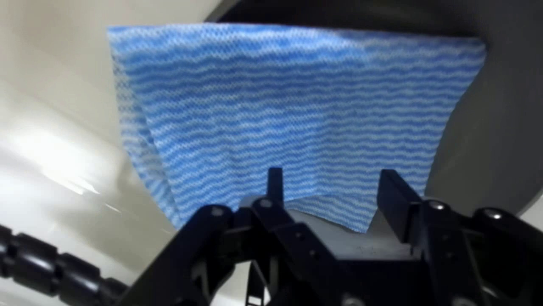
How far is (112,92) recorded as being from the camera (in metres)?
0.24

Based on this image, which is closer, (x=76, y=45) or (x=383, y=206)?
(x=383, y=206)

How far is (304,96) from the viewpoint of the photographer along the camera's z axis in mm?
187

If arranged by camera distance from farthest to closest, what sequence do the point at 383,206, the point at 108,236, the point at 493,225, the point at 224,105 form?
the point at 108,236 > the point at 224,105 > the point at 383,206 > the point at 493,225

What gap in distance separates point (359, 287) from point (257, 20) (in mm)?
174

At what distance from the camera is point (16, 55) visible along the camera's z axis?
0.739 feet

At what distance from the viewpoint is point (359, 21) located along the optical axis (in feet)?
0.64

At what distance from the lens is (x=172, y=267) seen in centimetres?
8.8

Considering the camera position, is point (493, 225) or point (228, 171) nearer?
point (493, 225)

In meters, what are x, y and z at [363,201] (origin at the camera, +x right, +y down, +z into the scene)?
(0.068, 0.035, 0.235)

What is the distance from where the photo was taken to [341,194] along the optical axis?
0.24m

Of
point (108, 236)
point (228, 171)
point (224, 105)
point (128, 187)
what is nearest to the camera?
point (224, 105)

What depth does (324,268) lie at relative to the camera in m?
0.08

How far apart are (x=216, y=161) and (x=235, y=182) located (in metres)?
0.02

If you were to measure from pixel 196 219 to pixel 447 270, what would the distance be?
7.9 centimetres

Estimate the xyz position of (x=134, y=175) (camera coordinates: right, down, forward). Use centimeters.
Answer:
(-13.1, 2.0, 29.3)

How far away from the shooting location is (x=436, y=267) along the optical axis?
0.270ft

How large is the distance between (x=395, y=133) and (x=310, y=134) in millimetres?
58

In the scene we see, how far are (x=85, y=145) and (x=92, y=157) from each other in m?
0.01

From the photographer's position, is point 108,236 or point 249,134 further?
point 108,236

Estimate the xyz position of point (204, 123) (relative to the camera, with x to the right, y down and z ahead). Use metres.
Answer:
(-0.042, -0.019, 0.189)

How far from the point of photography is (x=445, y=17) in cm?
18.7
